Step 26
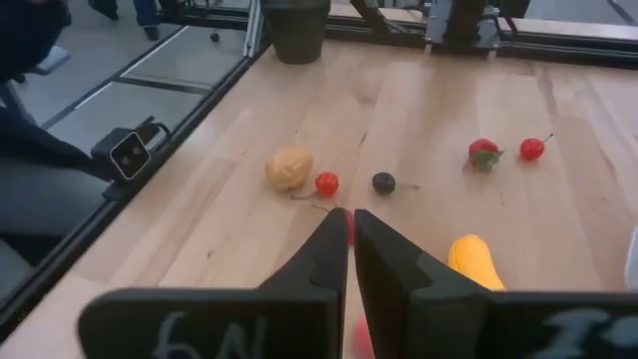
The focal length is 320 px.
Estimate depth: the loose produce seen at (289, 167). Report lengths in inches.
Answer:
roughly 13.6 in
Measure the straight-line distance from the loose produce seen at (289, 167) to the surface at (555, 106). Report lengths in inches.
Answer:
roughly 16.1 in
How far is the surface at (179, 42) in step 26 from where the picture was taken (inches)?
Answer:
roughly 113.4 in
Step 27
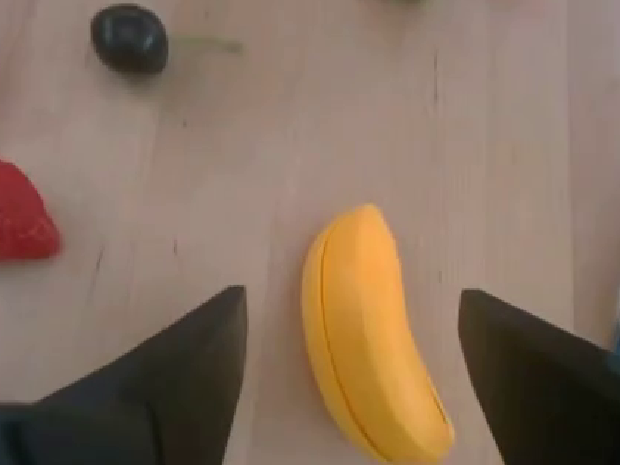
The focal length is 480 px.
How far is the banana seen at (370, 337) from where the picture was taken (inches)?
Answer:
roughly 6.0 in
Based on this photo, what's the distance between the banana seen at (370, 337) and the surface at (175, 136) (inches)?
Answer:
roughly 4.0 in
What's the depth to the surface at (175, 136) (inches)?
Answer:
roughly 7.0 in
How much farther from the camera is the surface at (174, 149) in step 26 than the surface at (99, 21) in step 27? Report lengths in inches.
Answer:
10.6 in
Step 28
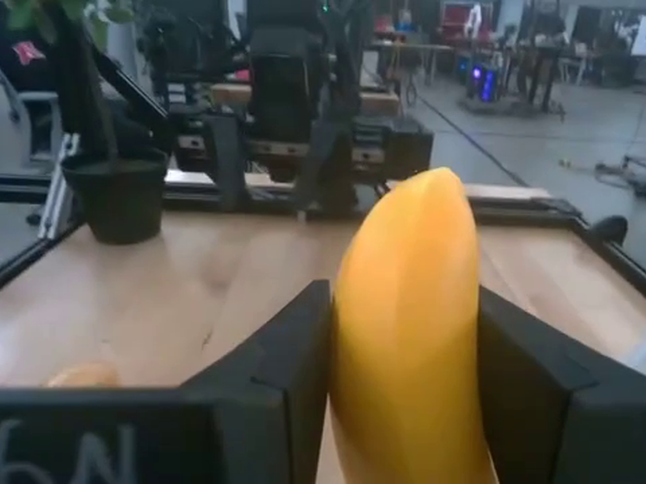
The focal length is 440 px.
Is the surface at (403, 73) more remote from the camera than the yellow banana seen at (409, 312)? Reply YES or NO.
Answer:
YES
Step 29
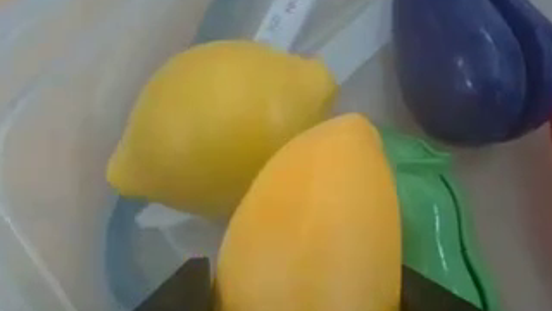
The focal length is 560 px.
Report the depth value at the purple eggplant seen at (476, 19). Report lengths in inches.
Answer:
roughly 5.5 in
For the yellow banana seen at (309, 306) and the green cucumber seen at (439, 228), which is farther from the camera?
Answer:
the green cucumber
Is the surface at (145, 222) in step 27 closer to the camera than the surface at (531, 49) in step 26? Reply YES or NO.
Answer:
YES
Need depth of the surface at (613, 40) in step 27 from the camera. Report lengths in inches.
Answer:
roughly 10.2 in
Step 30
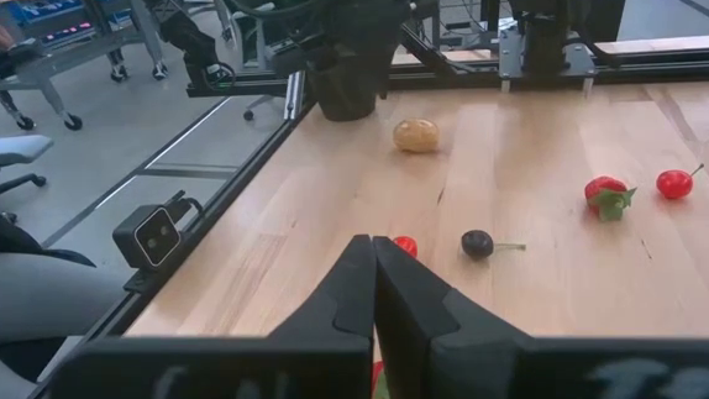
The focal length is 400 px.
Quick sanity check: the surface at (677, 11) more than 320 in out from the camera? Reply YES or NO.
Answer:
NO
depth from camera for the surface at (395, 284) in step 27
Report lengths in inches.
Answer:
roughly 6.5 in
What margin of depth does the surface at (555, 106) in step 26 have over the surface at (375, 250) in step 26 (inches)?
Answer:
roughly 15.3 in
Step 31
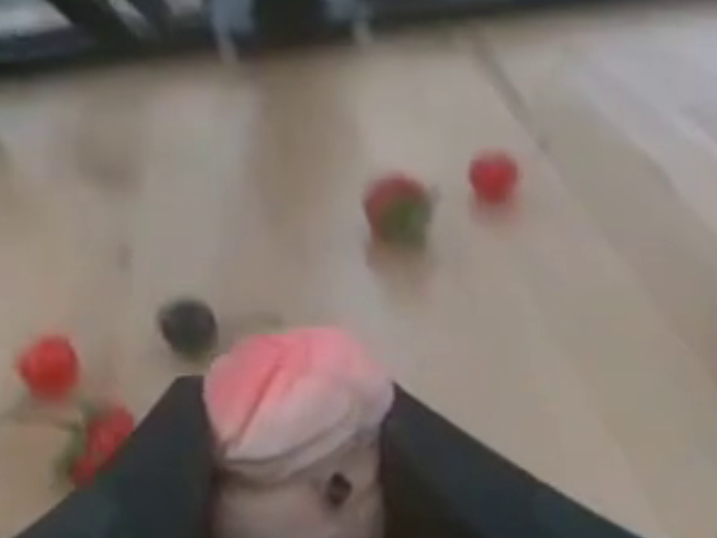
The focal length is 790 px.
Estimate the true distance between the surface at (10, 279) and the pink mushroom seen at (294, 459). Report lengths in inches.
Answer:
roughly 13.9 in
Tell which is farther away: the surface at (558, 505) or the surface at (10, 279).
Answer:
the surface at (10, 279)
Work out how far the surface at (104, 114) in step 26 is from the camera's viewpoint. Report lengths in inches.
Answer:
roughly 83.3 in
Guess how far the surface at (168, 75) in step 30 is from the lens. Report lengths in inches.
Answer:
roughly 192.1 in
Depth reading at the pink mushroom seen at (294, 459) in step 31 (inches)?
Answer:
roughly 3.3 in
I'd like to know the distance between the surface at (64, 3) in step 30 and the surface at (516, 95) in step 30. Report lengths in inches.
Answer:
roughly 209.1 in
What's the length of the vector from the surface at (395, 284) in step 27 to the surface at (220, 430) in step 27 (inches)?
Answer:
roughly 3.7 in
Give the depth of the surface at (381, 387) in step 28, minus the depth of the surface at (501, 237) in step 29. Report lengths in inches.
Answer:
-3.3 in
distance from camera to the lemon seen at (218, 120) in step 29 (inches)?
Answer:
roughly 5.3 in
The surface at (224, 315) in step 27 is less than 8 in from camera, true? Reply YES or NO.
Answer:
YES
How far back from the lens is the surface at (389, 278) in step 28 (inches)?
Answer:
roughly 3.4 in
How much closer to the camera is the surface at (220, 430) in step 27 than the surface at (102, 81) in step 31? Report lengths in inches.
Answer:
21.2 in
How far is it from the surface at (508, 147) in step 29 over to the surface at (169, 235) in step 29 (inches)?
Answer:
roughly 4.1 in
